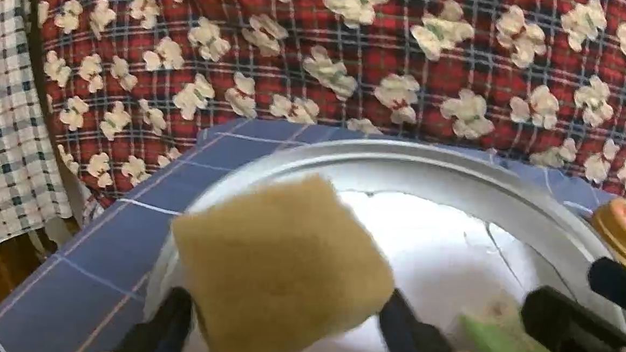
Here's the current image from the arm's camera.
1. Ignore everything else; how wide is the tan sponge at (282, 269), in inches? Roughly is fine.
2 in
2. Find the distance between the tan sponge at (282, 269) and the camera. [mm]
98 mm
